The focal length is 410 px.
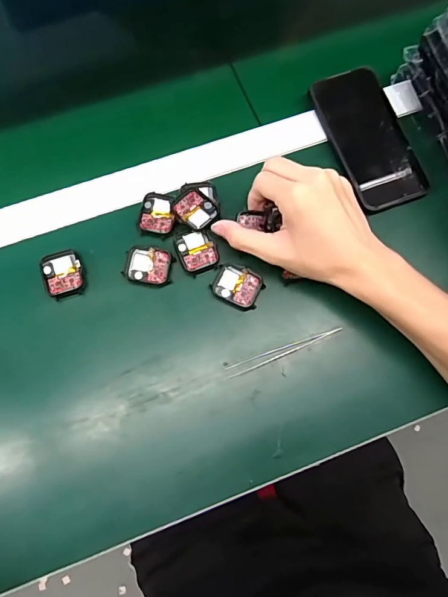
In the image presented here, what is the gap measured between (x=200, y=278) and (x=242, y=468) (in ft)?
0.587

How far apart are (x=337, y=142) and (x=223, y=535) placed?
0.508 m

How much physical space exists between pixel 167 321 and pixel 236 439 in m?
0.126

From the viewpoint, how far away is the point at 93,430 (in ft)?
1.237

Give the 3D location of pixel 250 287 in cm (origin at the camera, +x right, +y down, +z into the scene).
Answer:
(2.6, -1.0, 39.9)

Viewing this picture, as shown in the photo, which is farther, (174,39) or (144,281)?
(174,39)

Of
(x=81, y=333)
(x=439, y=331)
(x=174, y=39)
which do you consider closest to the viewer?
(x=439, y=331)

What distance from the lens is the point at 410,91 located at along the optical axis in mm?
453

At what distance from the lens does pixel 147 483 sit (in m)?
0.362

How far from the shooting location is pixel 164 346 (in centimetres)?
39.0

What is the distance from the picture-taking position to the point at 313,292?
1.316 ft

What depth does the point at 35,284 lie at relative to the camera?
395 millimetres

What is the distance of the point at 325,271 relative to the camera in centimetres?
36.8

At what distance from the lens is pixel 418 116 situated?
0.457 meters

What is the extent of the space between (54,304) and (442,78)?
0.436m

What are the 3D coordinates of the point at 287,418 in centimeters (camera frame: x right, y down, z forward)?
(5.8, 10.9, 37.4)

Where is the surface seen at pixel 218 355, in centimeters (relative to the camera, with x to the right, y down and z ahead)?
(-0.5, 5.4, 39.1)

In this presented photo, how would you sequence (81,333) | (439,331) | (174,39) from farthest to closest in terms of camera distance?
1. (174,39)
2. (81,333)
3. (439,331)

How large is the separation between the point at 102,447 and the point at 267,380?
0.527ft

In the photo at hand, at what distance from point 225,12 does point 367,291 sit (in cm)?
118.7

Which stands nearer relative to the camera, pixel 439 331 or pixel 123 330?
pixel 439 331

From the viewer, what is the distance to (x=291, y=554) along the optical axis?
49.3 centimetres
